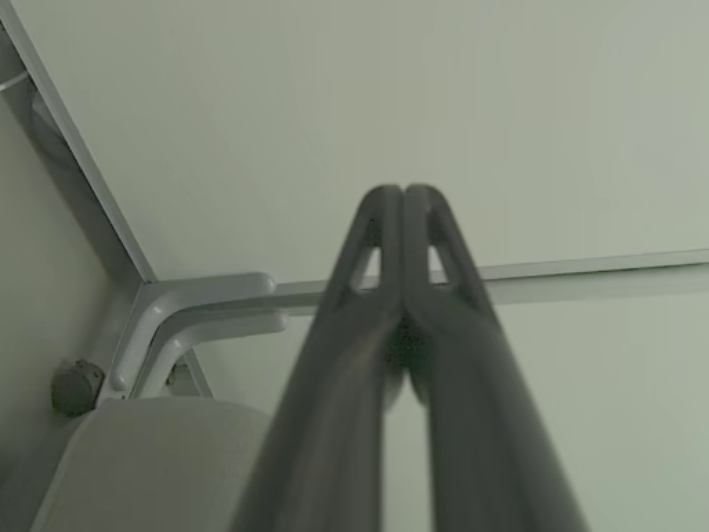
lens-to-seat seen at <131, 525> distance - 661 mm
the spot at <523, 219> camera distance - 826 mm
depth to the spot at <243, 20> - 671 mm
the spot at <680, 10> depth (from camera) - 615 mm
